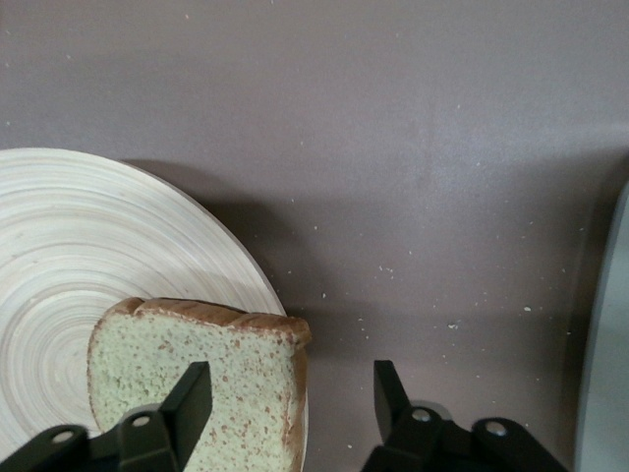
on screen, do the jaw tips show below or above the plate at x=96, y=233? below
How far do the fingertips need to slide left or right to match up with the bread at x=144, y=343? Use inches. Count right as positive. -3.2
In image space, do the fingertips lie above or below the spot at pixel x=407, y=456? above
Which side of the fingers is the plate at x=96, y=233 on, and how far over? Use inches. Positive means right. -4.7
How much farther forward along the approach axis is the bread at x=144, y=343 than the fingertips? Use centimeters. 4.3
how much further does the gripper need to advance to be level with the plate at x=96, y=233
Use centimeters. 6.8
